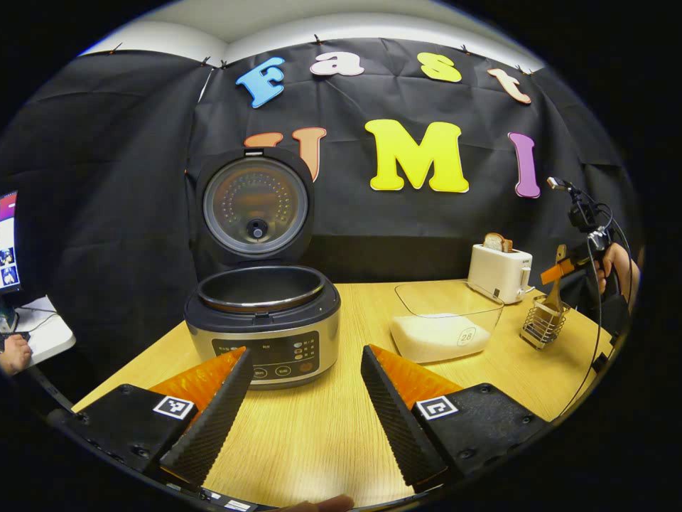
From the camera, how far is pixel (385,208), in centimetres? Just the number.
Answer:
66.8
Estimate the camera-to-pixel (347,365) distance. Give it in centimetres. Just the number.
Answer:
30.8
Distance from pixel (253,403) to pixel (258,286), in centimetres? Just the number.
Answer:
20.3
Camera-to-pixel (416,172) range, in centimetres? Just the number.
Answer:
62.5
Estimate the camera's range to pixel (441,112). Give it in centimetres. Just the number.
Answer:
56.0
